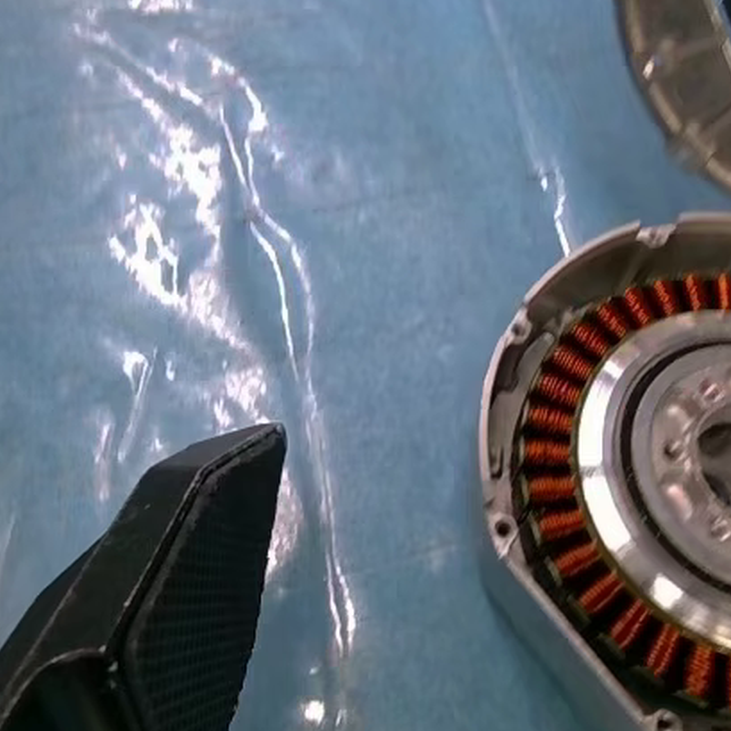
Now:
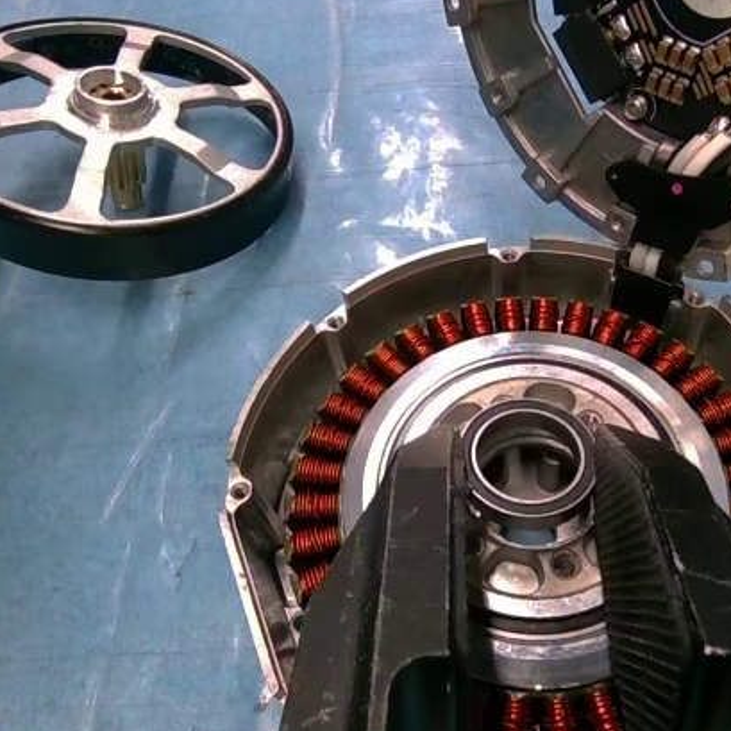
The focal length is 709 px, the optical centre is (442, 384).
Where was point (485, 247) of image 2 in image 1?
[635, 233]
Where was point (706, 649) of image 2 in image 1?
on the gripper
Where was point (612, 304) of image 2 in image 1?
out of view
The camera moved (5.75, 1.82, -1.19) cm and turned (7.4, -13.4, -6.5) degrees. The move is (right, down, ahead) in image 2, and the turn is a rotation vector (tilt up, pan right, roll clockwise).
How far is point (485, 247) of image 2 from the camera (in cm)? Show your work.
In image 1: (635, 233)
Lens distortion: small
Corrected for the turn = (635, 233) rotated by (-7.4, 13.4, 6.5) degrees = (836, 351)
Shift in x = 836 − 485 = 351 px
Pixels from centre = 836 − 442 = 394 px
Depth = (focal length × move right − pixels from centre × move ahead) ÷ shift = (709 × 5.75 − 394 × (-1.19)) ÷ 351 = (4076.75 − (-468.86)) ÷ 351 = 4545.61 ÷ 351 = 13.0 cm
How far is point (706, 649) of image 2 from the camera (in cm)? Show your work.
In image 1: it moves with the camera, so can't triangulate
Depth ≈ 5.9 cm
